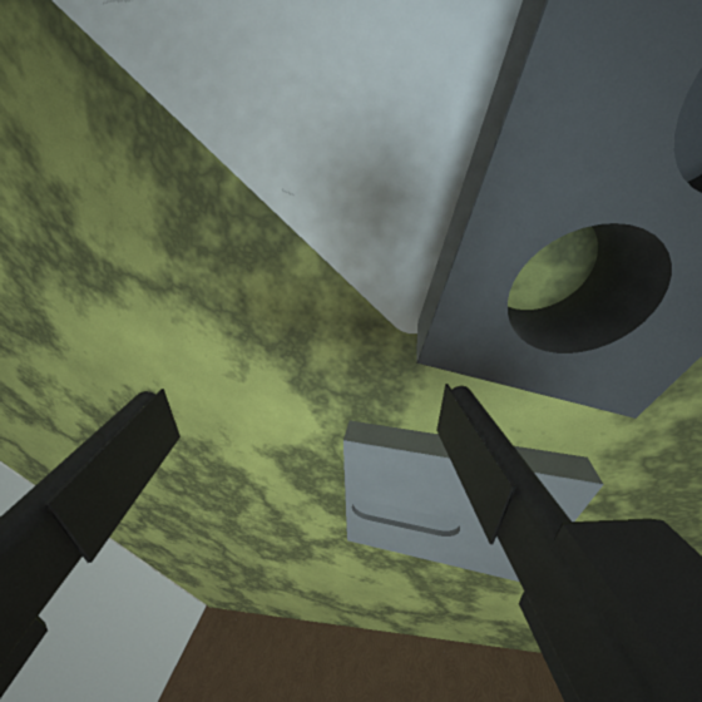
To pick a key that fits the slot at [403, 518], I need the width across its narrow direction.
2.8 centimeters.
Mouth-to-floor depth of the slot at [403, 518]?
0.4 centimeters.
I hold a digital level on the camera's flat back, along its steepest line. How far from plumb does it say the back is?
56 degrees.
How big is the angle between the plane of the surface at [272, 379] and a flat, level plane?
0 degrees.
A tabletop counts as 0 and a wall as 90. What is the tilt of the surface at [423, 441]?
90 degrees.
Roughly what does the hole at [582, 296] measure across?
4.4 centimeters.
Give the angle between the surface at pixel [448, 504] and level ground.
0 degrees.
